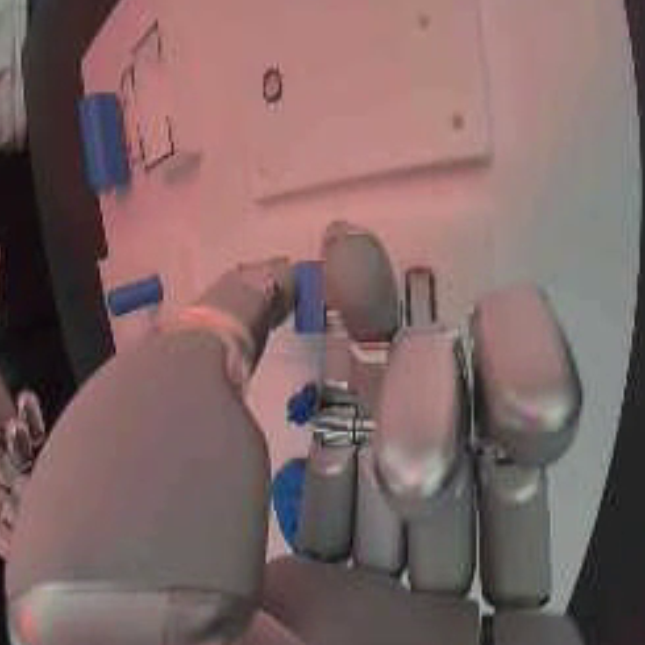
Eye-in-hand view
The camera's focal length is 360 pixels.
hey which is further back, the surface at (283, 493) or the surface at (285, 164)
The surface at (283, 493).
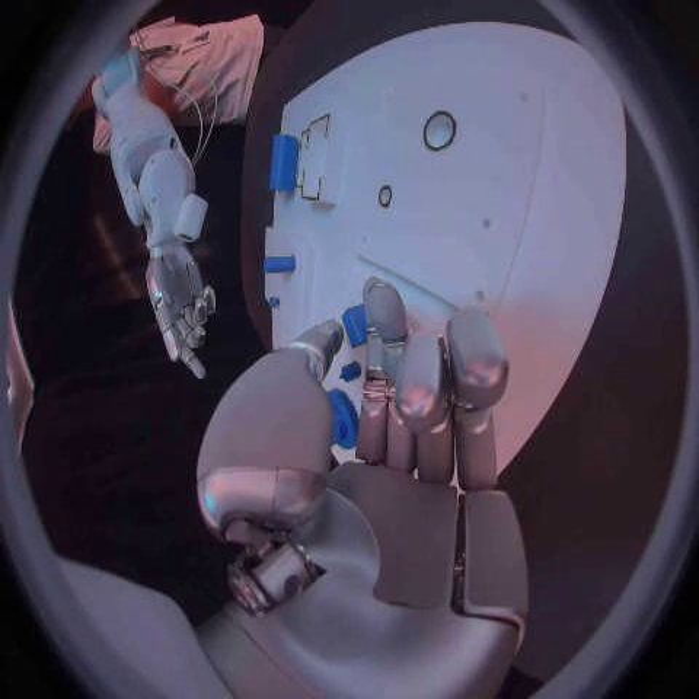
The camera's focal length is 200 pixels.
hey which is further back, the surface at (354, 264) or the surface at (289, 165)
The surface at (289, 165).
